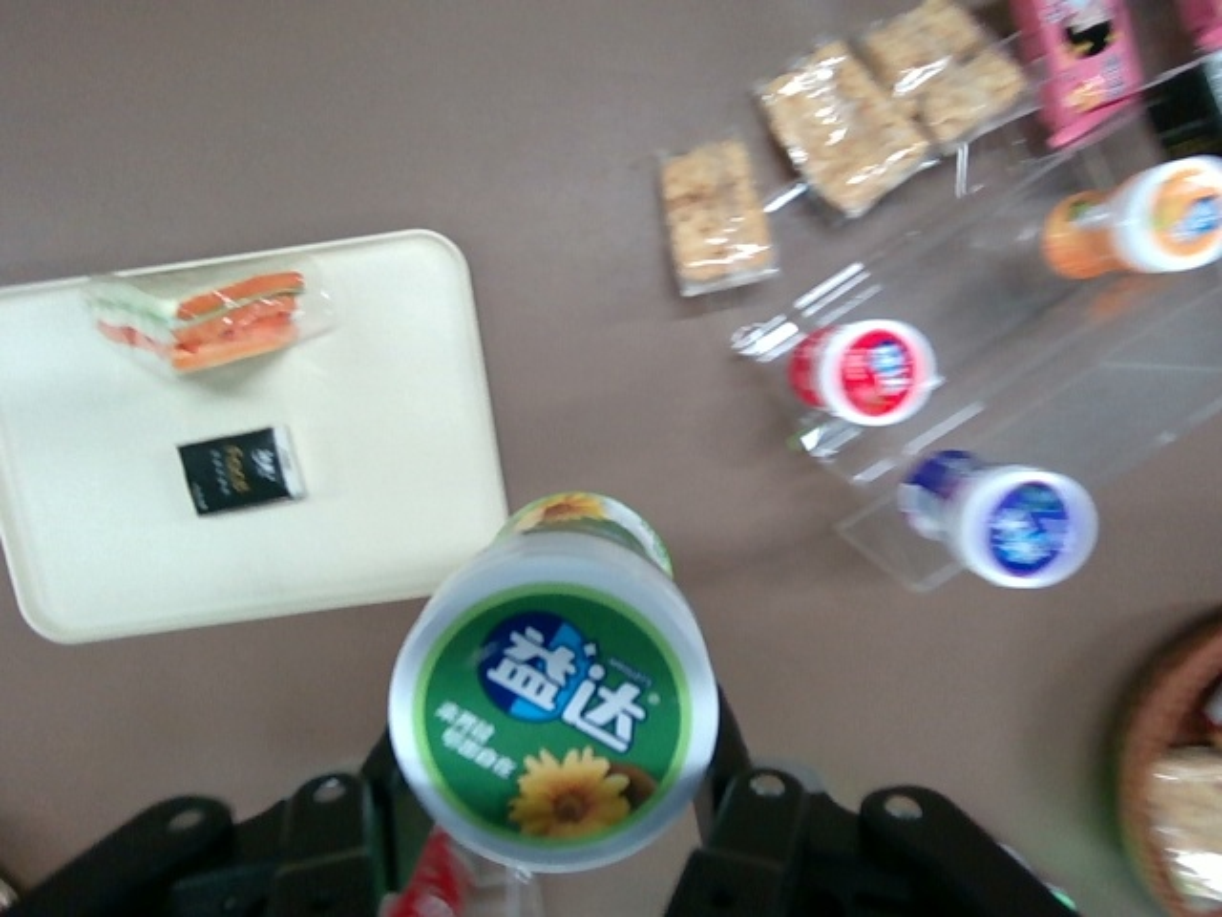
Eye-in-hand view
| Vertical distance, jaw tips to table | 40 cm |
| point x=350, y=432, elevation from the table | 0 cm |
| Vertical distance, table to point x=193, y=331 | 9 cm |
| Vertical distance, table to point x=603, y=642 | 43 cm |
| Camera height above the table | 55 cm |
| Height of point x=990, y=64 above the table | 5 cm |
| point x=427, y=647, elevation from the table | 43 cm |
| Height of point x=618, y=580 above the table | 43 cm |
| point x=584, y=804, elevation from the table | 44 cm |
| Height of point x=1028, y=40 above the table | 5 cm |
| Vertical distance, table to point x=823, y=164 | 3 cm |
